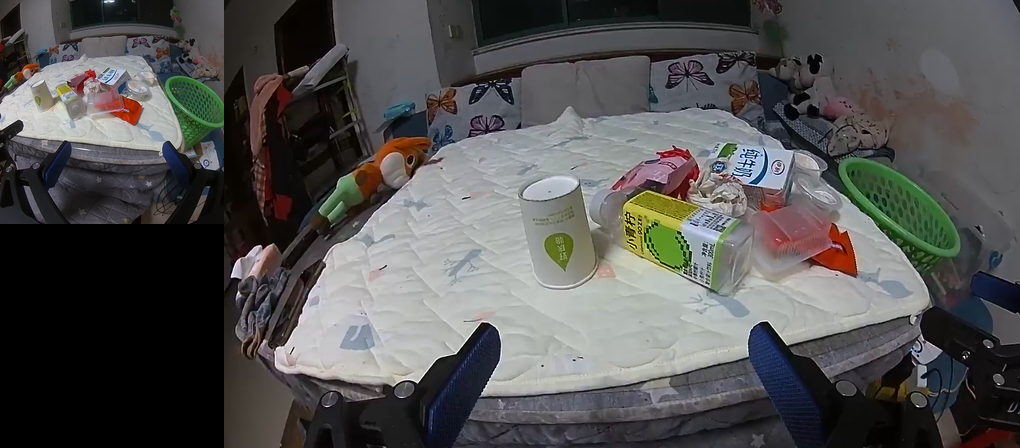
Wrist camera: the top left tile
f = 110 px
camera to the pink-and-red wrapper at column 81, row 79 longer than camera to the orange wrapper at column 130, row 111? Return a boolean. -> True
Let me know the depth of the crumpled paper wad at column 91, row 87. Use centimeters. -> Approximately 30.0 cm
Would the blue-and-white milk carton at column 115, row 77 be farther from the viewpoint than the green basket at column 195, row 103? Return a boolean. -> False
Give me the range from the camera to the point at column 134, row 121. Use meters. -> Approximately 0.242 m
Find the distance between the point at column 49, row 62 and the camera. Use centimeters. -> Approximately 136.0 cm
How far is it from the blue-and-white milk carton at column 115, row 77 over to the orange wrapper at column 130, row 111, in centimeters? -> Approximately 11.3 cm
